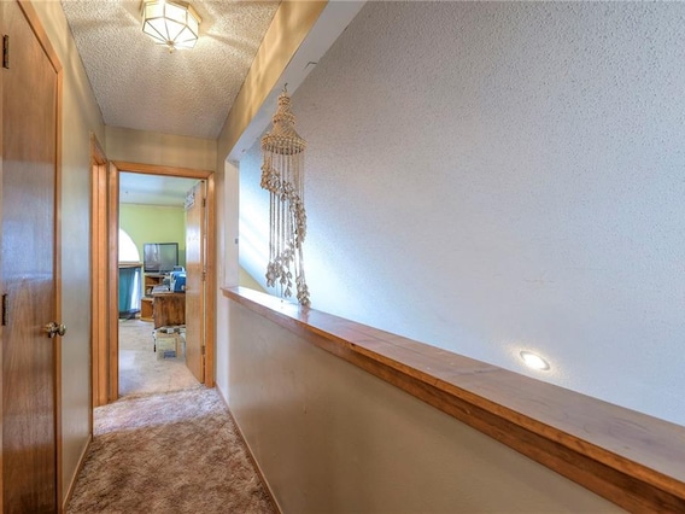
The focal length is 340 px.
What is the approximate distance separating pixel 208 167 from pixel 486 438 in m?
3.03

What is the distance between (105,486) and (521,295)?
260cm

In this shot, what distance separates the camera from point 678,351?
1.90m

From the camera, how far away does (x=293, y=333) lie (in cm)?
140

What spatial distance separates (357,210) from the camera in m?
2.40

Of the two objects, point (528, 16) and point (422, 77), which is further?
point (422, 77)

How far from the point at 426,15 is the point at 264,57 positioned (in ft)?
2.65

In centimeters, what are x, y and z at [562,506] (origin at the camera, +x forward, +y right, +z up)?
(50, 31, -36)

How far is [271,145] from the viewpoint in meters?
1.48

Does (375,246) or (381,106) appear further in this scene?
(375,246)

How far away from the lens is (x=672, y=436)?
1.50ft

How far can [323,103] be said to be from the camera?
1.91 metres

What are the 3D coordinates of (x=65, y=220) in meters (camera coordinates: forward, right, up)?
(1.57, -1.33, 0.18)

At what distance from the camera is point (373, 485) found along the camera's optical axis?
3.01 ft

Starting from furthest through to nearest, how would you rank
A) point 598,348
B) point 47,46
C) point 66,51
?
1. point 598,348
2. point 66,51
3. point 47,46

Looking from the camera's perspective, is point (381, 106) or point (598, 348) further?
point (598, 348)

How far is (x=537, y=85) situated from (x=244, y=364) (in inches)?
81.6

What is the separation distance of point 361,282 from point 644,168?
6.75 feet

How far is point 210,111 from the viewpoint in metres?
2.46

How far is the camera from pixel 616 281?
5.89 ft

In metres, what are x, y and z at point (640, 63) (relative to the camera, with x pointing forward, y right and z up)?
(1.15, 0.97, 0.63)

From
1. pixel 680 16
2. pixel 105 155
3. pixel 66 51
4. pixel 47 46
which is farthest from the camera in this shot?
pixel 105 155

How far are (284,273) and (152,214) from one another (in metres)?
6.36
